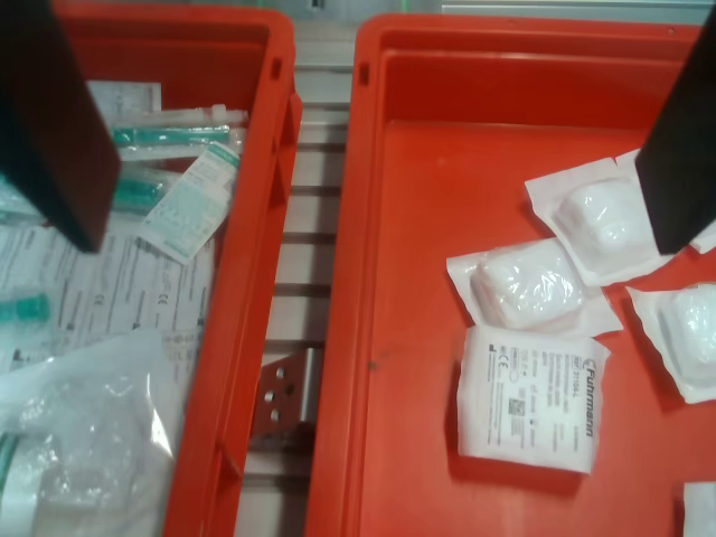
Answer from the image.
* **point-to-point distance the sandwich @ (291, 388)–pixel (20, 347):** Not in frame.
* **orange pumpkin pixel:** No orange pumpkin visible.
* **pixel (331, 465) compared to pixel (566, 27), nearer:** Pixel (331, 465).
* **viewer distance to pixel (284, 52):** 42.7 centimetres.
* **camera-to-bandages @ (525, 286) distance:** 39.1 centimetres.
